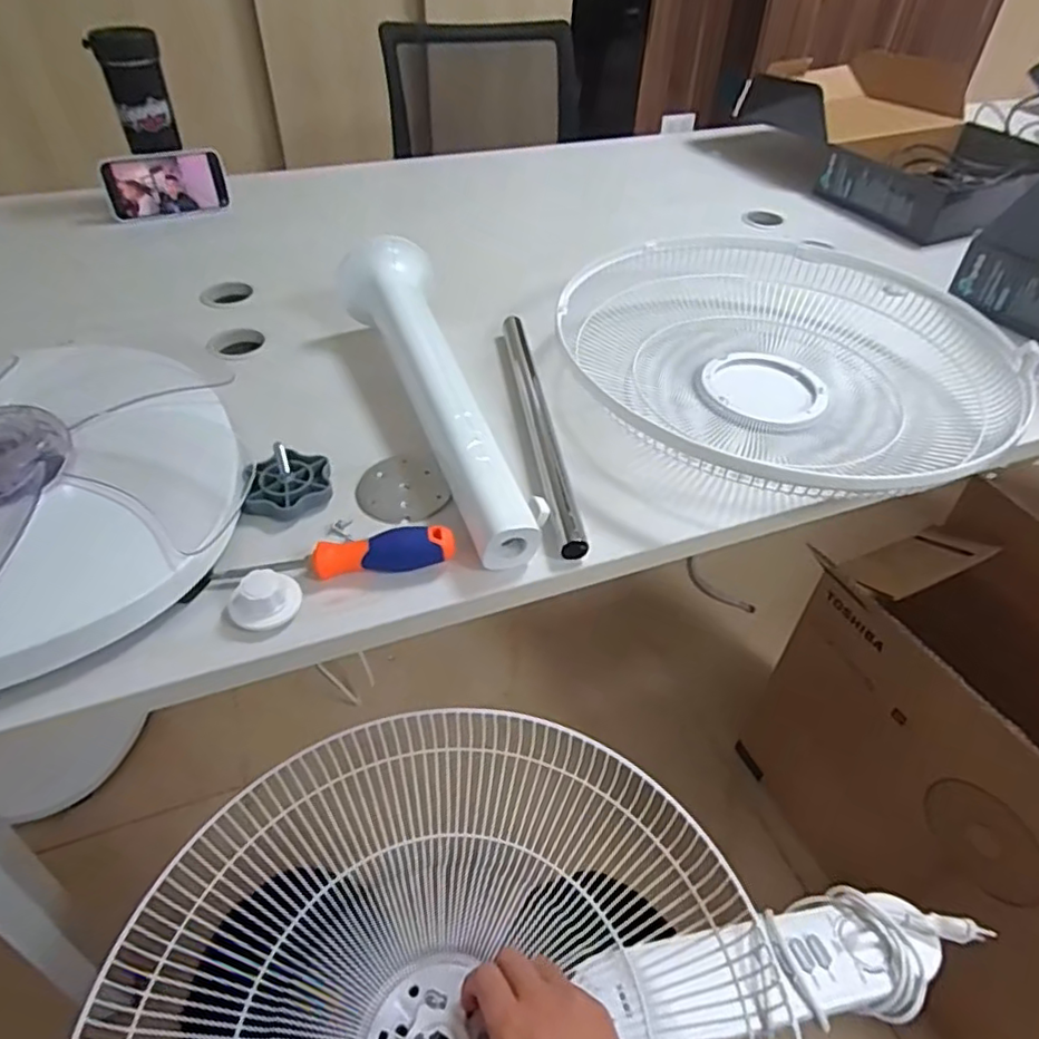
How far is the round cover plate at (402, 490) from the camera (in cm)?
61.9
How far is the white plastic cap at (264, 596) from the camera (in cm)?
50.9
